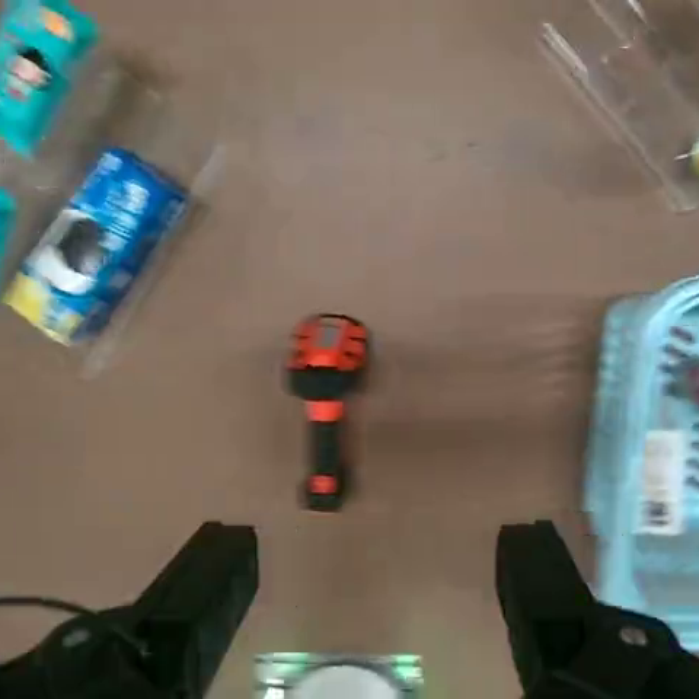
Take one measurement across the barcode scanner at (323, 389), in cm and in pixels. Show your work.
Physical span ≈ 19.7 cm
Opposite edges: (305, 506), (335, 315)
Span in the image = √((335 − 305)² + (506 − 315)²) = 193 px
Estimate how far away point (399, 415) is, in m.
0.62
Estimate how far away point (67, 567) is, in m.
0.67
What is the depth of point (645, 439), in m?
0.45
